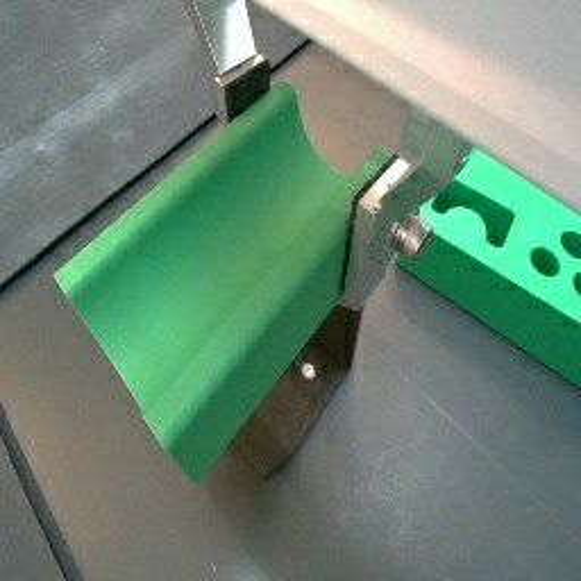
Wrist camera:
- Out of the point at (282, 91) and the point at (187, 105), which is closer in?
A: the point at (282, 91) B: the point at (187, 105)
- A
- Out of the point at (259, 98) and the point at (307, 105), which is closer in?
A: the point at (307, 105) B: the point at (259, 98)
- B
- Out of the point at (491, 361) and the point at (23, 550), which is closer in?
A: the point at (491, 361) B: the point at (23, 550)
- B
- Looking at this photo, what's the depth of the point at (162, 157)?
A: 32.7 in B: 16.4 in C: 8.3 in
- B
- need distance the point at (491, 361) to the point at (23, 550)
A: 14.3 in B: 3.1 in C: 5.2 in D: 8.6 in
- A
